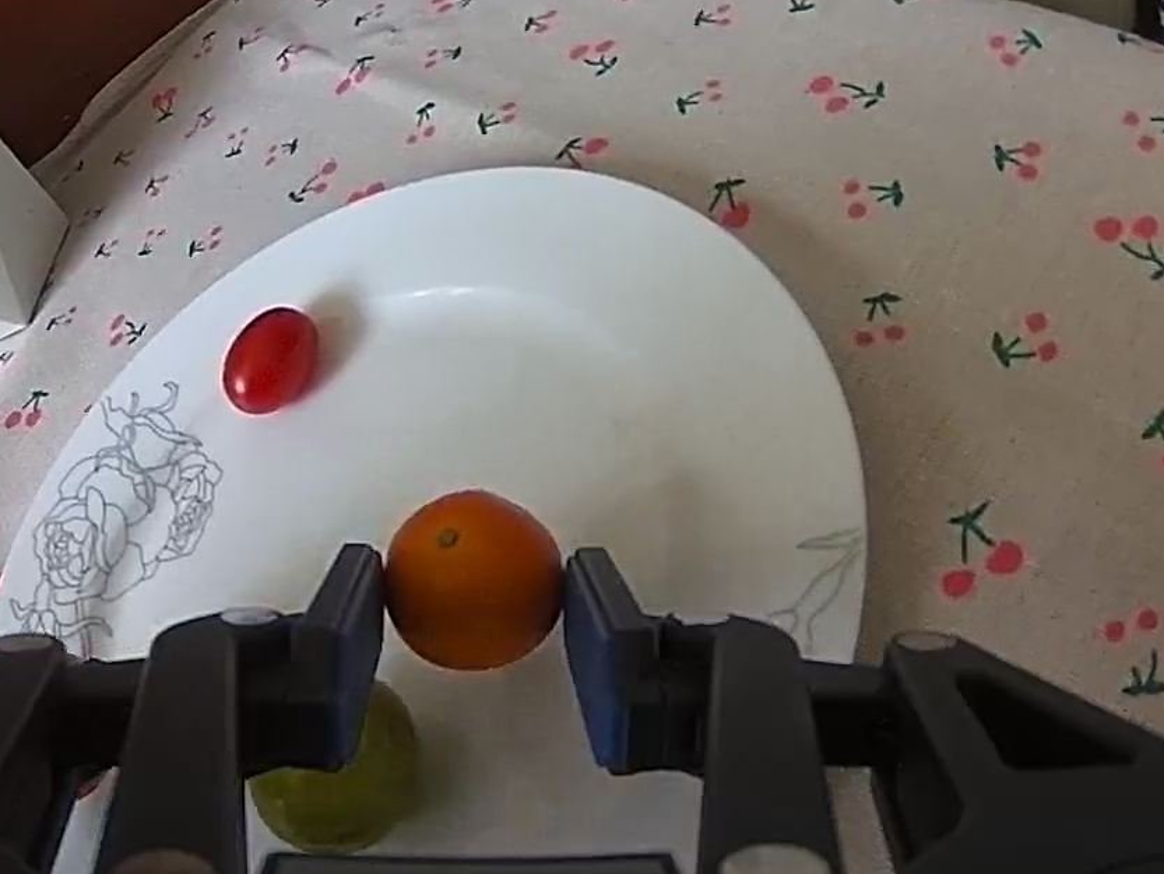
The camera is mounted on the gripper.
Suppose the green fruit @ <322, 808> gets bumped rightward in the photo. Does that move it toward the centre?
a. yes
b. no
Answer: a.
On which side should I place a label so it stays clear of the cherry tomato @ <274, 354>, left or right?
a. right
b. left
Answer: a.
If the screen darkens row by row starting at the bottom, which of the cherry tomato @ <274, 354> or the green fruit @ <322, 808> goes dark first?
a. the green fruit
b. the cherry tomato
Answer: a.
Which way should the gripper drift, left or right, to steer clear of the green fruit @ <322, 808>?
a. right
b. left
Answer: a.
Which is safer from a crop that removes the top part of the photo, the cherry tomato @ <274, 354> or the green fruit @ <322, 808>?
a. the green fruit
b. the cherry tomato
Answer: a.
